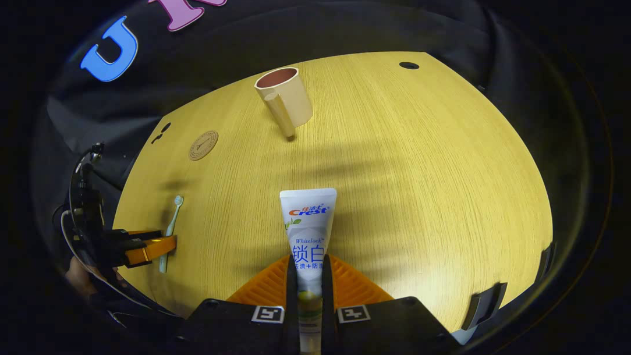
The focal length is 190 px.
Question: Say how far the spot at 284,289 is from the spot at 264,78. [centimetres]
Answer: 33.9

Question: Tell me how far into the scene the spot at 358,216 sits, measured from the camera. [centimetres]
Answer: 22.0

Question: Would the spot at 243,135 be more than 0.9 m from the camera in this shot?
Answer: no

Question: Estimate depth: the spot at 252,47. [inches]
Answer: 15.6

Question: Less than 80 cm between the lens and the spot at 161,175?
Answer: yes

